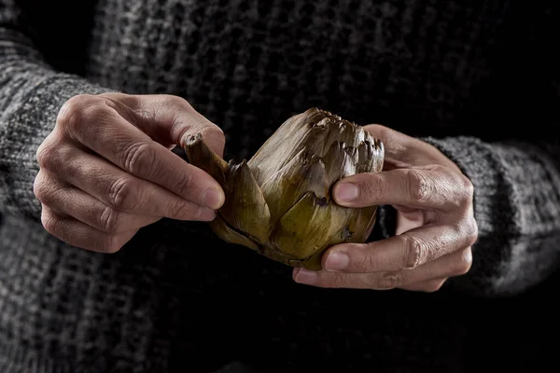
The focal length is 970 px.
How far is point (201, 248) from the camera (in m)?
0.651
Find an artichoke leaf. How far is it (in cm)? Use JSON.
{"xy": [245, 203], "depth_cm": 48.4}
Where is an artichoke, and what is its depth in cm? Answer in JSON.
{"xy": [294, 188], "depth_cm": 48.9}
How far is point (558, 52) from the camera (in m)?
0.684
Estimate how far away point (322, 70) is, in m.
0.638
